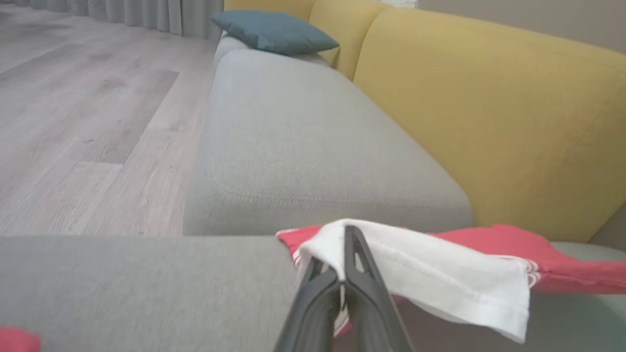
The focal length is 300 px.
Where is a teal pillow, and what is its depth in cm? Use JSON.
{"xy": [273, 30], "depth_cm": 132.0}
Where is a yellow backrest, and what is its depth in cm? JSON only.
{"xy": [496, 113], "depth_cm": 63.8}
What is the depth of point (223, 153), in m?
0.507
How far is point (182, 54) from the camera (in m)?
2.220
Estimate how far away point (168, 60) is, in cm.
202.7
